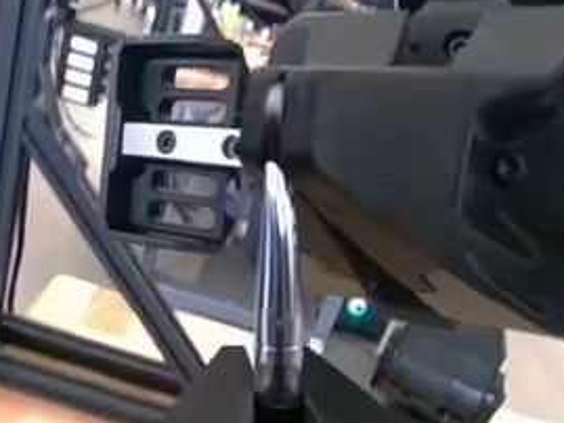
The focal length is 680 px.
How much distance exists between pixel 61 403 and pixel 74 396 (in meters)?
0.012

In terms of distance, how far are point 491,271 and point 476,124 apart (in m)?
0.024

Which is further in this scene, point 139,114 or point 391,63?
point 139,114

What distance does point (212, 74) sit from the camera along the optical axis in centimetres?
18.8

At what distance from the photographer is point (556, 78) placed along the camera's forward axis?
11.7 cm

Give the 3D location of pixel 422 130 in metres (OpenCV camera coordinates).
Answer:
(0.018, -0.011, 0.095)

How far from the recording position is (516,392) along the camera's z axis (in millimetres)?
2514

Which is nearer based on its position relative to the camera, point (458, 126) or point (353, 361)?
point (458, 126)

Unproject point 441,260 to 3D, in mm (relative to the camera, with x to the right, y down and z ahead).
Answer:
(23, 7, 102)

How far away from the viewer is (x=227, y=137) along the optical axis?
17.4 centimetres

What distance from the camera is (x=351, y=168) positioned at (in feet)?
0.285

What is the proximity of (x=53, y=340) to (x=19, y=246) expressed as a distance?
0.283 feet

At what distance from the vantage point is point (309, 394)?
8.5cm

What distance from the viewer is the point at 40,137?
45.0 centimetres

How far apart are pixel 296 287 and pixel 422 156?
0.025 metres

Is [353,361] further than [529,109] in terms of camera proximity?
Yes

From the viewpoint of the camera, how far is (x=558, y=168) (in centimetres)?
12.5

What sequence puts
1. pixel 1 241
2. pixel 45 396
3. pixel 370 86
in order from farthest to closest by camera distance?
pixel 45 396
pixel 1 241
pixel 370 86

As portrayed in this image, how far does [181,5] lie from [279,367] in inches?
75.14

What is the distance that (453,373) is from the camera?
1.631 feet

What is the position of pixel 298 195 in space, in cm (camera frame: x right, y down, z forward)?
(0.2, -0.2, 9.4)

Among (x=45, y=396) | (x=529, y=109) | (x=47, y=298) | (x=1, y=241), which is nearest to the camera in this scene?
(x=529, y=109)

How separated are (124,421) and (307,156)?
49.4cm
